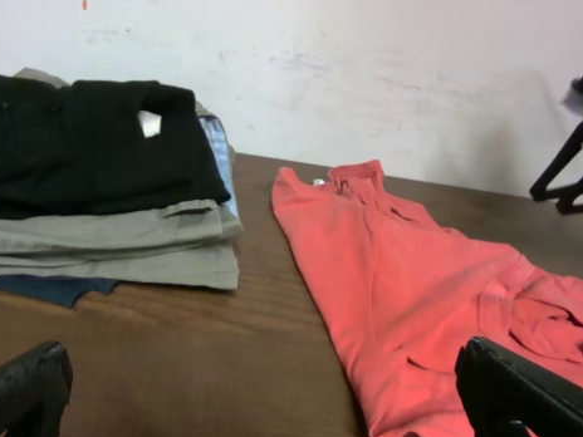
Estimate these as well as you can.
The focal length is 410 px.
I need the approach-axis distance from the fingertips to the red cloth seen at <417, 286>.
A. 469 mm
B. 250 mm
B
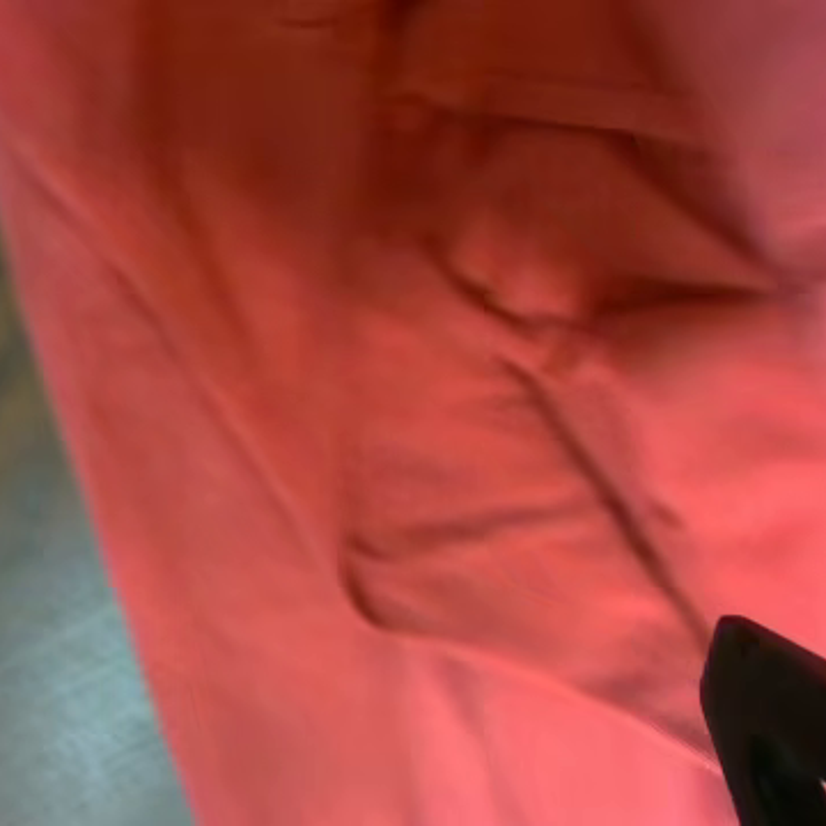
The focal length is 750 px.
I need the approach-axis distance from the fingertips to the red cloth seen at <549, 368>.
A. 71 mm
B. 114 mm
A
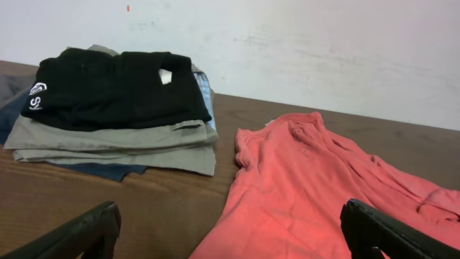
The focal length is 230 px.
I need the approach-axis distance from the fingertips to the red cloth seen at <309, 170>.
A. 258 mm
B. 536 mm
A
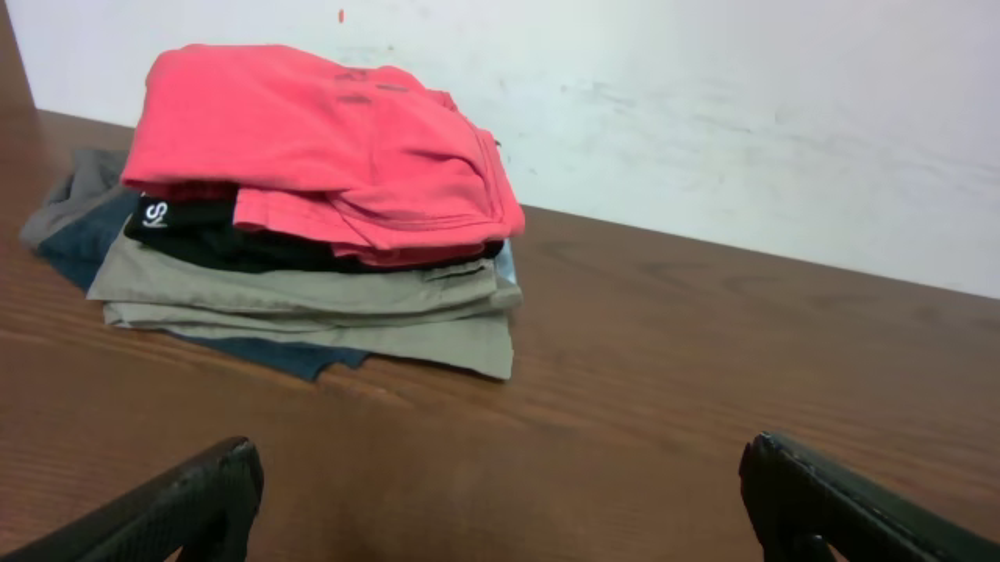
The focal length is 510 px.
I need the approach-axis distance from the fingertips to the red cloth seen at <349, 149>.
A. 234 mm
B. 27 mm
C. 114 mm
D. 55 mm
A
